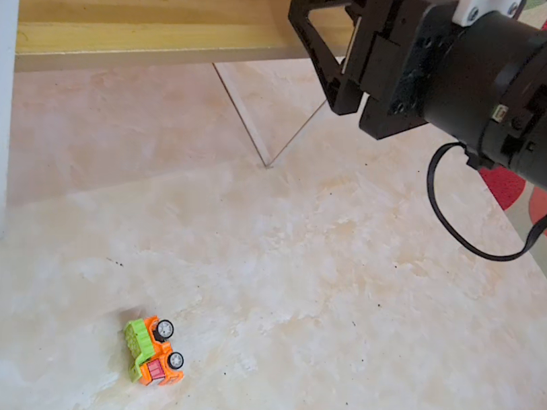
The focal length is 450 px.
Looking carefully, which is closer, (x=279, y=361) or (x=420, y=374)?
(x=279, y=361)

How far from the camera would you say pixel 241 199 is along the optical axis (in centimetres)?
45.1

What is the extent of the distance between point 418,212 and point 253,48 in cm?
38.0

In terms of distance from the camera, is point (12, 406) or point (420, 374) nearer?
point (12, 406)

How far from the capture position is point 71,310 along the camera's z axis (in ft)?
1.014

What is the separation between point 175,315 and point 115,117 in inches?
7.26

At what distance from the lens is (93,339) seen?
0.308m

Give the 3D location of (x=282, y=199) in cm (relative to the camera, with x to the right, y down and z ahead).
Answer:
(0.7, -0.4, 48.2)

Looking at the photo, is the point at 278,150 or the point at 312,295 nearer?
the point at 312,295

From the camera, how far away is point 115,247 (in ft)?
1.155

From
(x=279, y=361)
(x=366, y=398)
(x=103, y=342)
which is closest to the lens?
(x=103, y=342)

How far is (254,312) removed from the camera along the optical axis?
1.298 ft

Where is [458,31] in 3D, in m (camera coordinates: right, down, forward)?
(0.090, -0.079, 0.244)

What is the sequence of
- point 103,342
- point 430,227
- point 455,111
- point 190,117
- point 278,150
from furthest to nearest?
point 430,227, point 278,150, point 190,117, point 103,342, point 455,111

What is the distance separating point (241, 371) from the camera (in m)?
0.361

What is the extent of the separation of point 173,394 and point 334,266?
8.58 inches

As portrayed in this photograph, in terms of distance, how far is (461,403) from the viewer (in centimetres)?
48.1

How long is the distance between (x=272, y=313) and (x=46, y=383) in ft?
0.648

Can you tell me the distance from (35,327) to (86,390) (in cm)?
5.4

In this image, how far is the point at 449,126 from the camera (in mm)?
250

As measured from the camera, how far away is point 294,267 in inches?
17.53

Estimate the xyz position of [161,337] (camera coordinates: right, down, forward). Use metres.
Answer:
(-0.081, 0.088, 0.308)

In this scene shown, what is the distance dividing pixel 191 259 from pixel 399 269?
0.846ft
